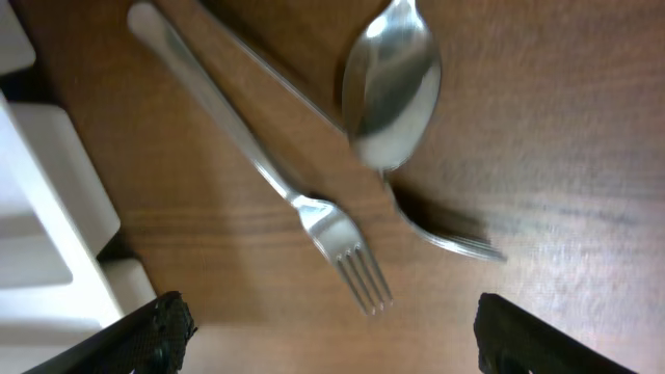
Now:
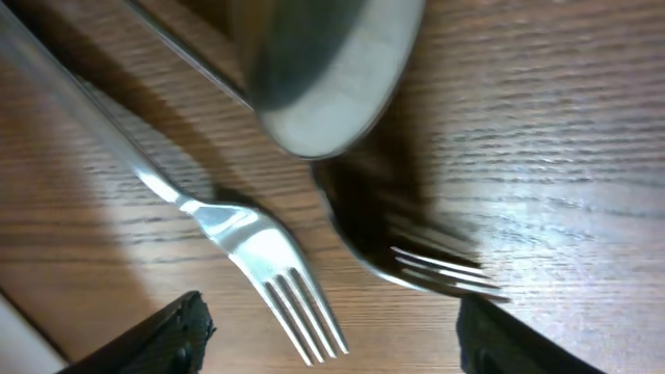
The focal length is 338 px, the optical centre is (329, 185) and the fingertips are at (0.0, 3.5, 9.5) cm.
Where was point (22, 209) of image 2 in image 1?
[181, 206]
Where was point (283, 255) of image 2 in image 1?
[351, 240]
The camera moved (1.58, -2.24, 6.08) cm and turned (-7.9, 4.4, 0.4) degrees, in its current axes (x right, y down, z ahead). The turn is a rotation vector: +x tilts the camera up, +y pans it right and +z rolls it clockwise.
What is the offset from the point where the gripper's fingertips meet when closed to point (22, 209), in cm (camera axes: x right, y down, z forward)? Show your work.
Same point in image 1: (181, 206)
Lens distortion: small
Without the rotation = (181, 206) rotated by (7.9, -4.4, -0.4) degrees = (149, 160)
Parallax in x = 149 - 22 = 127 px
Pixels from centre = 149 - 329 = -180 px
Depth = (focal length · move right - pixels from centre · move ahead) / parallax = (338 · 1.58 - (-180) · 6.08) / 127 = (534.04 - (-1094.4)) / 127 = 1628.44 / 127 = 12.8 cm
Right of the camera ≈ -11.8 cm
Down from the camera ≈ 0.9 cm
From the fingertips = (right, down, depth) - fingertips = (-11.8, 0.9, 12.8) - (0.0, 3.5, 9.5) = (-11.8, -2.6, 3.3) cm
Would closing now pinch that exact spot? no
